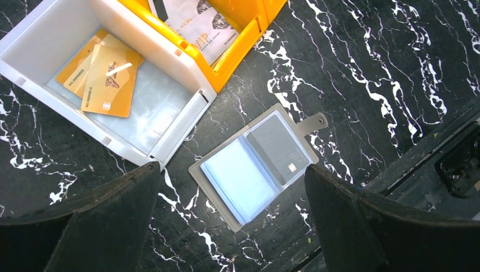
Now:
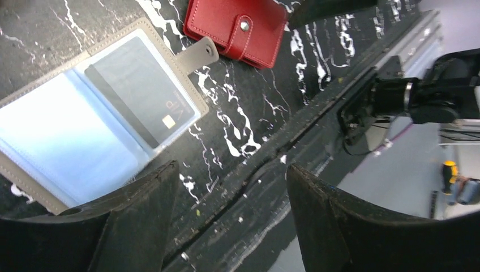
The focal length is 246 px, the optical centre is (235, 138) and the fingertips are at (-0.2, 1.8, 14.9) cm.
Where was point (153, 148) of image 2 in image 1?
[282, 185]
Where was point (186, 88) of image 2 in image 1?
[303, 145]
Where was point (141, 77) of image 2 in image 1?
[276, 139]
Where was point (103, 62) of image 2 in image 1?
[256, 131]
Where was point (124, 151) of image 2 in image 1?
[266, 185]
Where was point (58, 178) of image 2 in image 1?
[233, 199]
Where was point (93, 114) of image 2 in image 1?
[250, 161]
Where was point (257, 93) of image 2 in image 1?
[355, 148]
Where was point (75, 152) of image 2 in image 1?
[241, 184]
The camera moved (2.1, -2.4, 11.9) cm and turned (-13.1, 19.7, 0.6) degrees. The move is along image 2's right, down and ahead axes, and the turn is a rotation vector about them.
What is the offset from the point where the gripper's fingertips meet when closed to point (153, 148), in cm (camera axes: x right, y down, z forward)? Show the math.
In image 1: (282, 185)
Lens distortion: small
With the camera's turn undone = (282, 185) rotated by (13.1, -19.7, -0.6) degrees = (196, 127)
Parallax in x = 196 − 153 = 43 px
Pixels from centre = 196 − 235 = -39 px
Depth = (focal length × move right − pixels from centre × move ahead) ÷ parallax = (246 × 2.1 − (-39) × 11.9) ÷ 43 = (516.6 − (-464.1)) ÷ 43 = 980.7 ÷ 43 = 22.8 cm
Right of the camera = (x − centre x) × depth ÷ focal length = (153 − 235) × 22.8 ÷ 246 = -7.6 cm
Down from the camera = (y − centre y) × depth ÷ focal length = (148 − 138) × 22.8 ÷ 246 = 0.9 cm
From the fingertips = (right, down, depth) − fingertips = (-7.6, 0.9, 22.8) − (-0.2, 1.8, 14.9) = (-7.4, -0.9, 7.9) cm
Between the fingers? no
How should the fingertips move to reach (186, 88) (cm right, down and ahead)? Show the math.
In image 1: (303, 145)
Lens distortion: small
With the camera's turn undone = (303, 145) rotated by (13.1, -19.7, -0.6) degrees = (217, 88)
Parallax in x = 217 − 186 = 31 px
Pixels from centre = 217 − 235 = -18 px
Depth = (focal length × move right − pixels from centre × move ahead) ÷ parallax = (246 × 2.1 − (-18) × 11.9) ÷ 31 = (516.6 − (-214.2)) ÷ 31 = 730.8 ÷ 31 = 23.6 cm
Right of the camera = (x − centre x) × depth ÷ focal length = (186 − 235) × 23.6 ÷ 246 = -4.7 cm
Down from the camera = (y − centre y) × depth ÷ focal length = (88 − 138) × 23.6 ÷ 246 = -4.8 cm
From the fingertips = (right, down, depth) − fingertips = (-4.7, -4.8, 23.6) − (-0.2, 1.8, 14.9) = (-4.5, -6.6, 8.7) cm
Between the fingers? no
